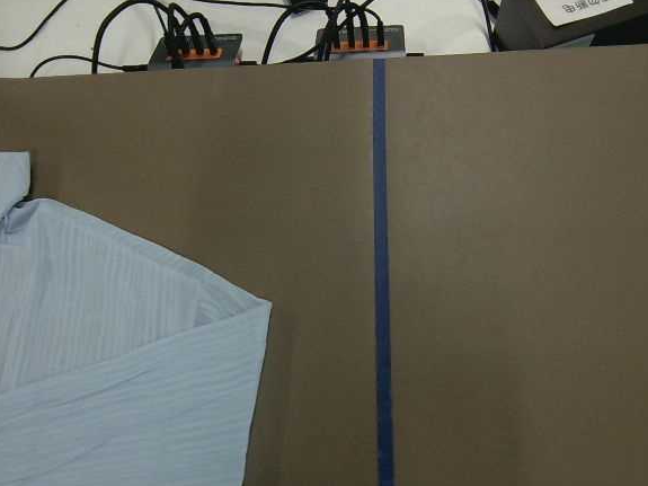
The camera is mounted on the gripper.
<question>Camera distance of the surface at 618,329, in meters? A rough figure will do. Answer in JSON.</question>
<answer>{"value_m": 0.33}</answer>
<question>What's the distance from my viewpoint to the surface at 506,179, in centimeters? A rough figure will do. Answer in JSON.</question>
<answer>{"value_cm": 38}</answer>
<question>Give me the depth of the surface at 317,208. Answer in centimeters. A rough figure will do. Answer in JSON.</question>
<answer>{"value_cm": 39}</answer>
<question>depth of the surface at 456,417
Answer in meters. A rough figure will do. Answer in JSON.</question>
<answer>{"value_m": 0.33}</answer>
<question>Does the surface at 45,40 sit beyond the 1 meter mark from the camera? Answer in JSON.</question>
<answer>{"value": false}</answer>
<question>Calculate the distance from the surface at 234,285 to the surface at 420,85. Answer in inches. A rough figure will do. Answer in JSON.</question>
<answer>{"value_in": 9}</answer>
